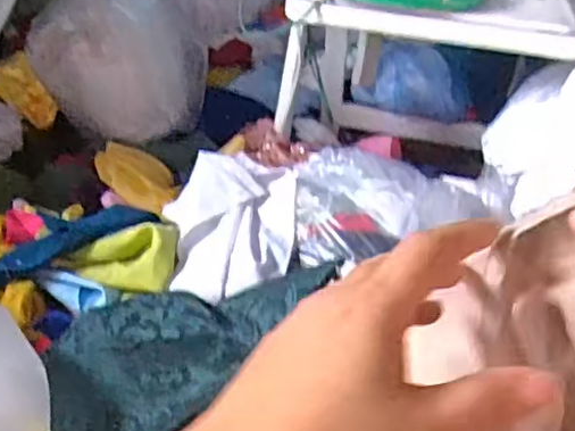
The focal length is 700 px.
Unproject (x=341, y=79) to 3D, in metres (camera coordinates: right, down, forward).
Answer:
(0.107, -0.273, 1.425)

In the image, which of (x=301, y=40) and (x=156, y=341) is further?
(x=301, y=40)

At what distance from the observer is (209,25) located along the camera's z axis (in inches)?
68.11

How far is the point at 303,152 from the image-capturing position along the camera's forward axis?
3.626 feet

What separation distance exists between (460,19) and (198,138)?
595 millimetres

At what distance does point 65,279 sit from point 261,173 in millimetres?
323

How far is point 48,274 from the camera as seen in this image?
876 mm

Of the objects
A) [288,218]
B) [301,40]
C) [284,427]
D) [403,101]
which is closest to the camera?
[284,427]

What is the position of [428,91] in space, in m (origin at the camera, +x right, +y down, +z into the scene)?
(0.277, -0.244, 1.417)

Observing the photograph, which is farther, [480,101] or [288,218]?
[480,101]

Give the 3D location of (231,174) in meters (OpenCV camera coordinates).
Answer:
(-0.078, -0.056, 0.967)

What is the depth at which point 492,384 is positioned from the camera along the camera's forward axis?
266 millimetres

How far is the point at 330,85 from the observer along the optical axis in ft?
4.723

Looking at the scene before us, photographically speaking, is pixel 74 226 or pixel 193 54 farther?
pixel 193 54

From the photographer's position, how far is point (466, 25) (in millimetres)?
912

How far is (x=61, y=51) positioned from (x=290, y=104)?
0.442 metres

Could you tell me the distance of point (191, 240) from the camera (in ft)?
2.939

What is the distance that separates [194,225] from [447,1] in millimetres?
427

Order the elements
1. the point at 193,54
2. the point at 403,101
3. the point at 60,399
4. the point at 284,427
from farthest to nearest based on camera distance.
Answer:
the point at 403,101 > the point at 193,54 > the point at 60,399 > the point at 284,427

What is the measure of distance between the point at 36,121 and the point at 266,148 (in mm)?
656

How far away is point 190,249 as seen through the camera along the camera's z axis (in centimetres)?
88.4

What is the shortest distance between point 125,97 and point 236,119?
0.858ft

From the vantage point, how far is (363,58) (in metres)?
1.389
